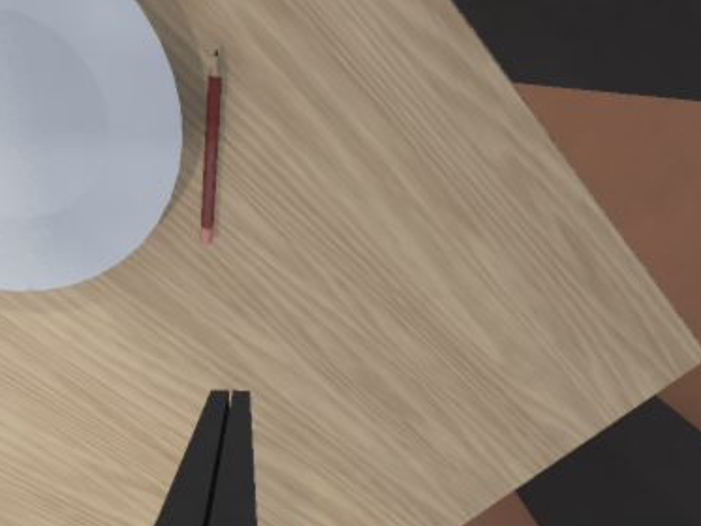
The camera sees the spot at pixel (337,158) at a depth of 13.0 inches.
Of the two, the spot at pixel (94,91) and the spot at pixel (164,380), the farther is the spot at pixel (164,380).
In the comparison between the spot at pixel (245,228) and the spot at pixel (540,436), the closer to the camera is the spot at pixel (245,228).
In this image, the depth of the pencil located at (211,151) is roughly 11.8 inches.
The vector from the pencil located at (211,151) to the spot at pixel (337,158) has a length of 3.3 inches.
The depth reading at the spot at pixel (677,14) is 24.7 inches.
